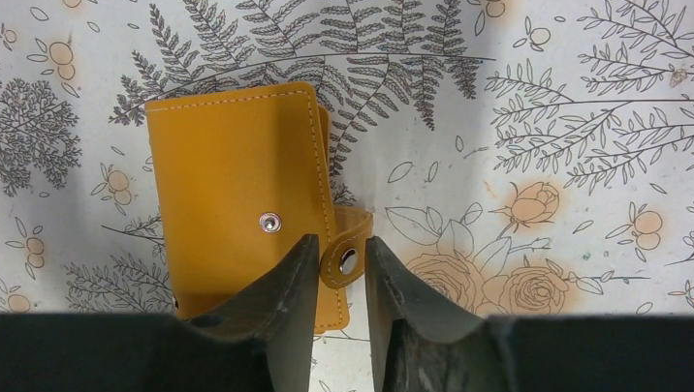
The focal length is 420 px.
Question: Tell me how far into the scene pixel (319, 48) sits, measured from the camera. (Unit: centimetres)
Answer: approx. 16.6 cm

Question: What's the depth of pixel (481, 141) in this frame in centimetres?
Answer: approx. 16.7 cm

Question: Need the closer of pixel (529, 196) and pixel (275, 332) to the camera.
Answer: pixel (275, 332)

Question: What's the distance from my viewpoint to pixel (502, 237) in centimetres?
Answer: approx. 17.5 cm

